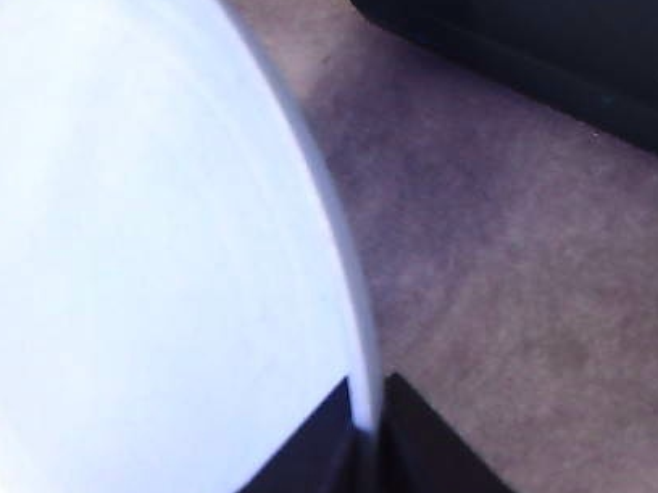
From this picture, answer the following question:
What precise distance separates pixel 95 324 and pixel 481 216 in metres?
0.14

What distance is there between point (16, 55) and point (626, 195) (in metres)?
0.19

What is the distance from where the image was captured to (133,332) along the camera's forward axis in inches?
6.52

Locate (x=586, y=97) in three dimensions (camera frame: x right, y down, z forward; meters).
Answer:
(0.090, -0.052, 0.248)

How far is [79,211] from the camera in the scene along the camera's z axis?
16.7 centimetres

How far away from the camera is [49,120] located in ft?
0.54

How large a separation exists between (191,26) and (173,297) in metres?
0.06

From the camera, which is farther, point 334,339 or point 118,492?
point 118,492

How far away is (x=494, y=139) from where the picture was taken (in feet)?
0.87

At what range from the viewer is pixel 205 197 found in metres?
0.14

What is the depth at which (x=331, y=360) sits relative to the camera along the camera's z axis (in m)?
0.13

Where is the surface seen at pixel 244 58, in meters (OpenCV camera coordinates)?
(-0.012, -0.026, 0.100)

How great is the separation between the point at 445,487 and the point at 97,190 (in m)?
0.11

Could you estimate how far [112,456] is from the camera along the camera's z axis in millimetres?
178

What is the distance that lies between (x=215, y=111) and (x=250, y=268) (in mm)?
30

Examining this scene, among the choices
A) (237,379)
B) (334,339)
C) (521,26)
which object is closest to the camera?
(334,339)

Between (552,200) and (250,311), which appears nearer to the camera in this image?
(250,311)

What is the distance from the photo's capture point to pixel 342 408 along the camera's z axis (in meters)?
0.11

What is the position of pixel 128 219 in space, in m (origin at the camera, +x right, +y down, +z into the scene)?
(-0.043, -0.006, 0.157)

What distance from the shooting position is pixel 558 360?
24.2cm

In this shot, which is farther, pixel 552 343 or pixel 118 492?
pixel 552 343

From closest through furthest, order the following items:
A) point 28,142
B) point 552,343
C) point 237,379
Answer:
point 237,379, point 28,142, point 552,343

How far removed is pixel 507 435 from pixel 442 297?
53 mm
